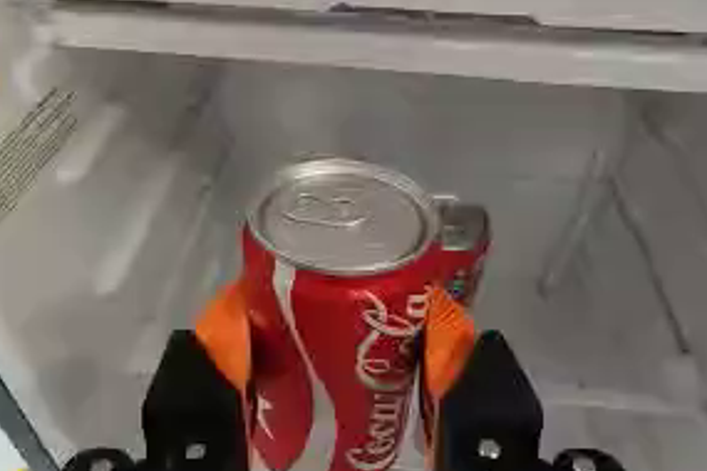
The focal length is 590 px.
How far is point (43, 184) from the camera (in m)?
0.29
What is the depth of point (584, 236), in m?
0.63
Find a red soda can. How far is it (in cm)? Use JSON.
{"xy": [341, 234], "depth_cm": 16.7}
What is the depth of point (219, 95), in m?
0.55
